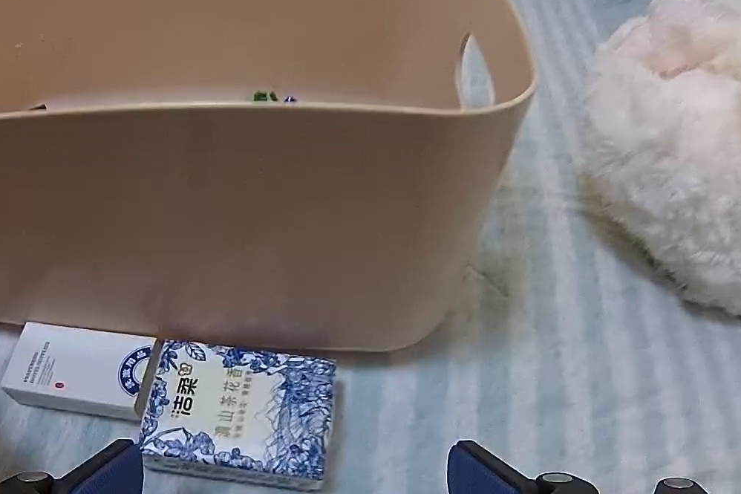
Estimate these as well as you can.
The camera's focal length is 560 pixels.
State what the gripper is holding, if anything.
The gripper does not appear to be holding anything.
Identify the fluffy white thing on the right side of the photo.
It is a fluffy, fur-like item, possibly a plush toy or a fuzzy slipper, only partly in view.
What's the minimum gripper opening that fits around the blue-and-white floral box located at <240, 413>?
Something like 2.4 inches.
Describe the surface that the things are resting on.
They are resting on a light blue and white striped cloth.
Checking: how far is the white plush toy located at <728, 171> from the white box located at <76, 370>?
Looks like 11.2 inches.
